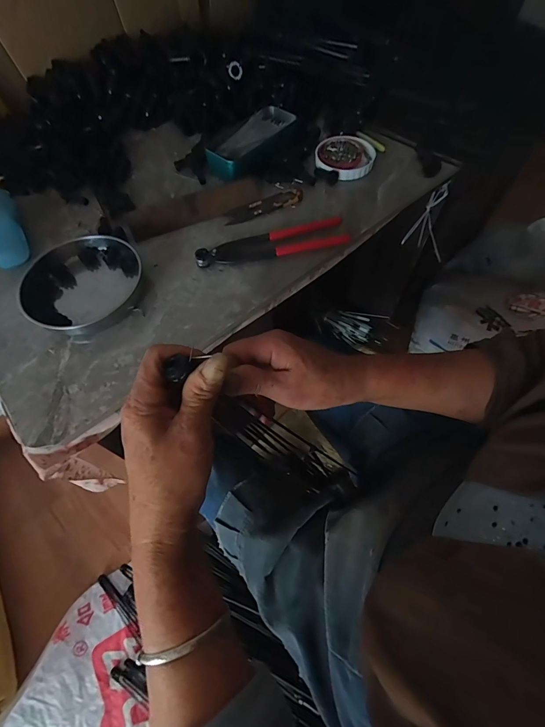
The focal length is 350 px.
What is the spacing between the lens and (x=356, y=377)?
281 mm

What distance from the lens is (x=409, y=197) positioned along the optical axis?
1.637ft

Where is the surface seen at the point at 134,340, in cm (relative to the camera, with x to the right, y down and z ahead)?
(-15.6, -2.6, 39.1)

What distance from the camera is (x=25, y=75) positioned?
580 mm

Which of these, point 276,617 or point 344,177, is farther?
point 344,177

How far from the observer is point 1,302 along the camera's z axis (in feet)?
1.408

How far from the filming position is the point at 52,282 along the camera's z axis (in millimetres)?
430

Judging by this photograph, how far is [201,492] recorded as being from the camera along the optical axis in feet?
0.734

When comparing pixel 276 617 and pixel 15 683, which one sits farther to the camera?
pixel 15 683

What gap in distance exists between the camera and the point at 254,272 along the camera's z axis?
435 millimetres

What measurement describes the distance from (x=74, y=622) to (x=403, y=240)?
1.275 meters

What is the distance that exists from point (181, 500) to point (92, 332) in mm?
263

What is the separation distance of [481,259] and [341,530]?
893 mm

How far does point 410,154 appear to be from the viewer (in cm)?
53.4

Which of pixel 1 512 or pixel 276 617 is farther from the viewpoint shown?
pixel 1 512

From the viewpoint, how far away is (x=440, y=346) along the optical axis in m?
1.090

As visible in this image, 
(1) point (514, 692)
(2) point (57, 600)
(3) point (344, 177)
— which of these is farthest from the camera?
(2) point (57, 600)

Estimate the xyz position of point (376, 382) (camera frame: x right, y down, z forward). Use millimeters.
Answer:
(87, 16, 289)

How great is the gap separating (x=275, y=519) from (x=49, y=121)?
71.1cm

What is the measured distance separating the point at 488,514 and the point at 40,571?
1.174 meters

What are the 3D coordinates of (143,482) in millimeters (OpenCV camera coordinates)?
(-79, 73, 212)

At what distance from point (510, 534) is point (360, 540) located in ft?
0.631

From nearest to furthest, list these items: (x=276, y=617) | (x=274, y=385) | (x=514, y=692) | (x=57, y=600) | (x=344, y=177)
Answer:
1. (x=514, y=692)
2. (x=274, y=385)
3. (x=276, y=617)
4. (x=344, y=177)
5. (x=57, y=600)
